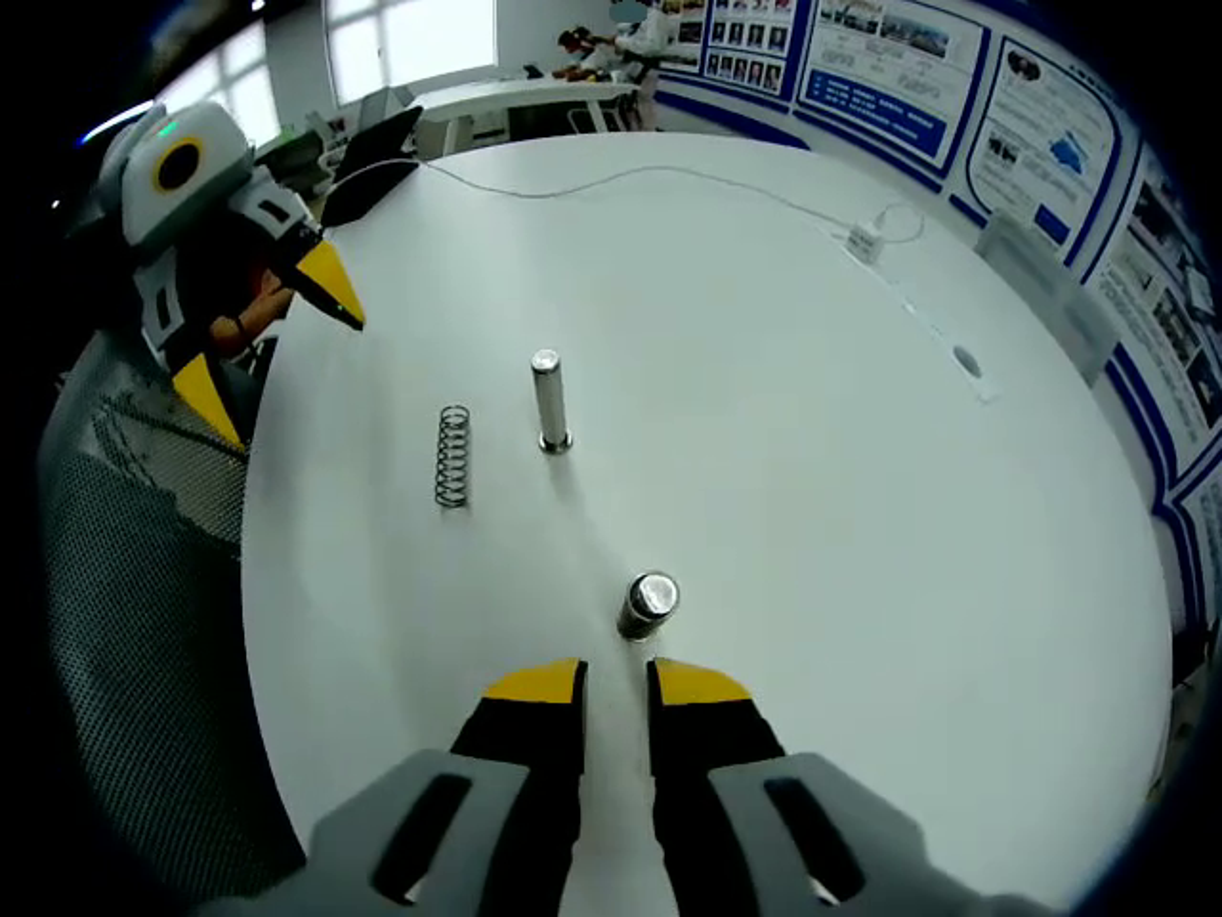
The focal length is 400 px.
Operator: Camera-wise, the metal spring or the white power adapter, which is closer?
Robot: metal spring
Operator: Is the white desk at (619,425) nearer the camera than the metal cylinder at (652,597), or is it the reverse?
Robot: metal cylinder
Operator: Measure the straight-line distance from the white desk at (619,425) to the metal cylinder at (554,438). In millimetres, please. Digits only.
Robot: 38
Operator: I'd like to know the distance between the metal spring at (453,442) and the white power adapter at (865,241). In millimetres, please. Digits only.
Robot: 436
